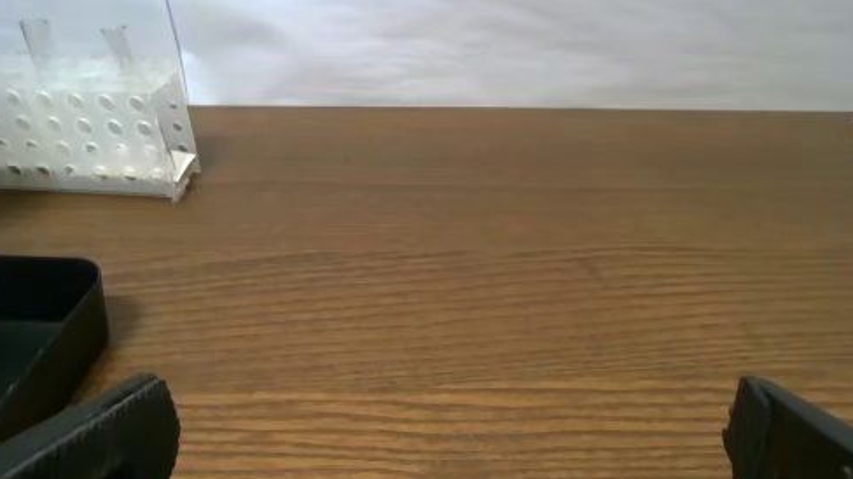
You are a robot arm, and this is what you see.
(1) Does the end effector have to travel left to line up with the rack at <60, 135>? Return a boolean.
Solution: true
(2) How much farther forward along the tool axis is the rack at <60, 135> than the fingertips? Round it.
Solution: 30 centimeters
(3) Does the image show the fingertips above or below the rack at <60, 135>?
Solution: below
